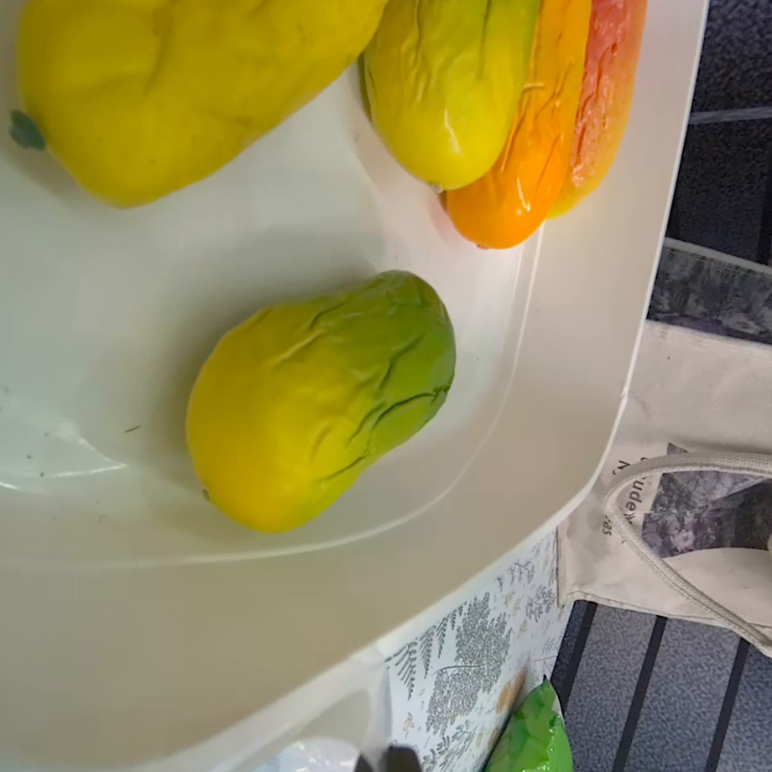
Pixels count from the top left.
Do you know how wide the green fruit near (322, 383) is?
About 5.3 centimetres.
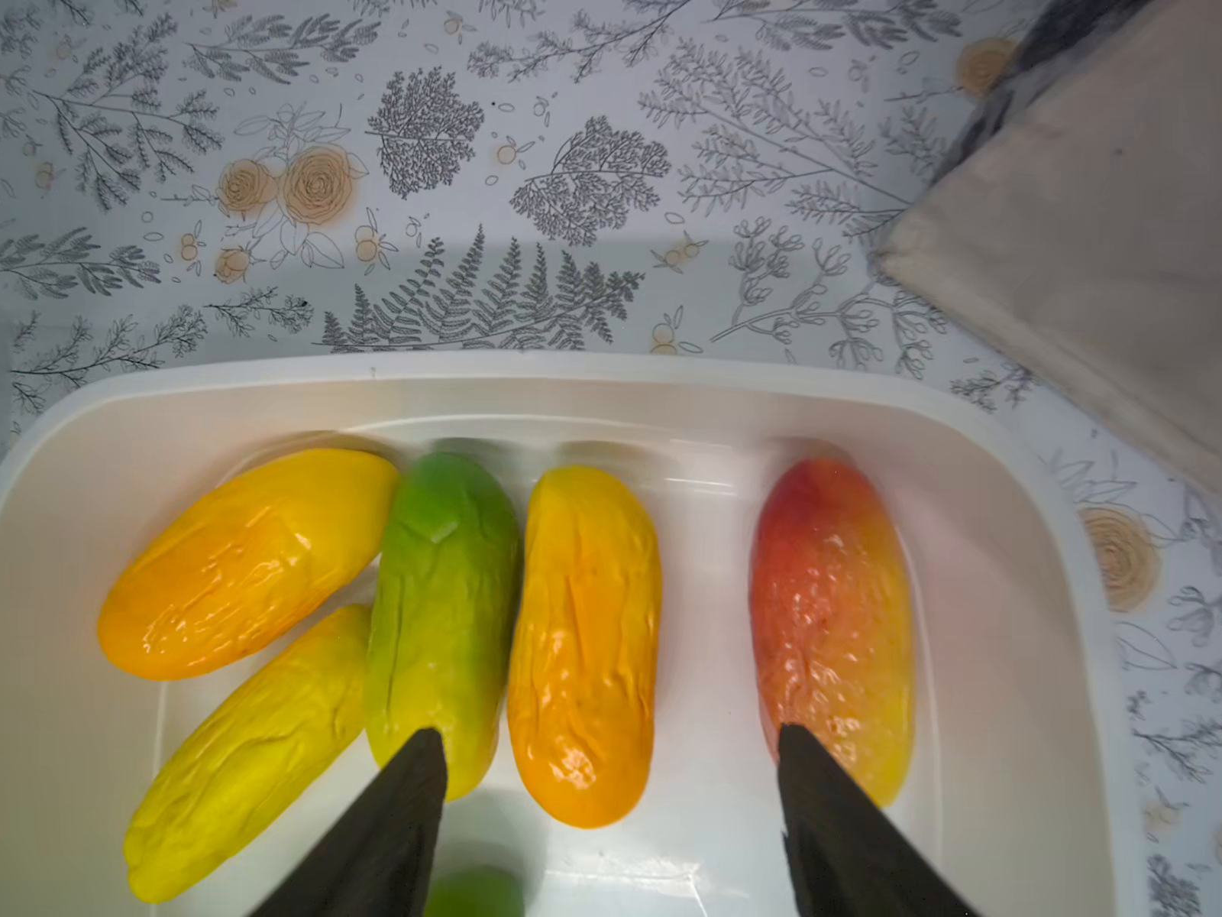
Do you know how wide the orange mango near (583, 657) is?
About 4.9 centimetres.
